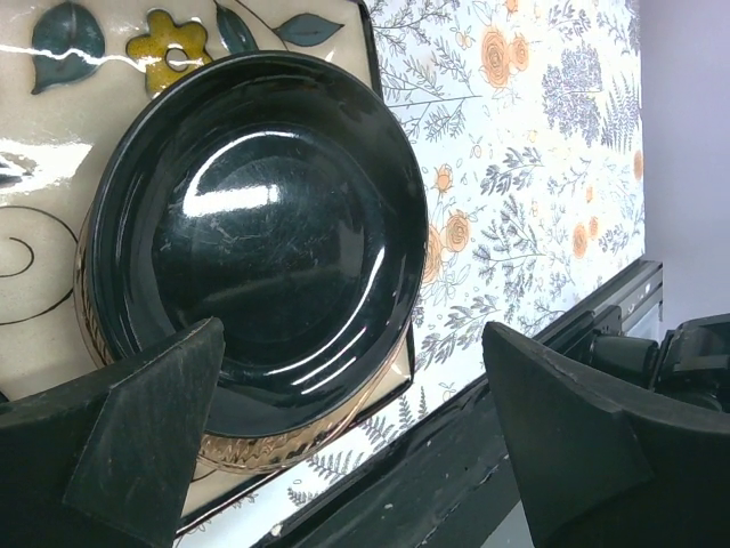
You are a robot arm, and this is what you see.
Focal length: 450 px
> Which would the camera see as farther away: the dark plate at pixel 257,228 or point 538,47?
Point 538,47.
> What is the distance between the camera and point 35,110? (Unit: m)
Approx. 0.140 metres.
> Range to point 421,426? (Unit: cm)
Approx. 30.1 centimetres.
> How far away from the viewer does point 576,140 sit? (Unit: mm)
Approx. 447 millimetres.
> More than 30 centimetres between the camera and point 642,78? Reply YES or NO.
YES.
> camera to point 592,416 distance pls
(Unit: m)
Approx. 0.082 metres.
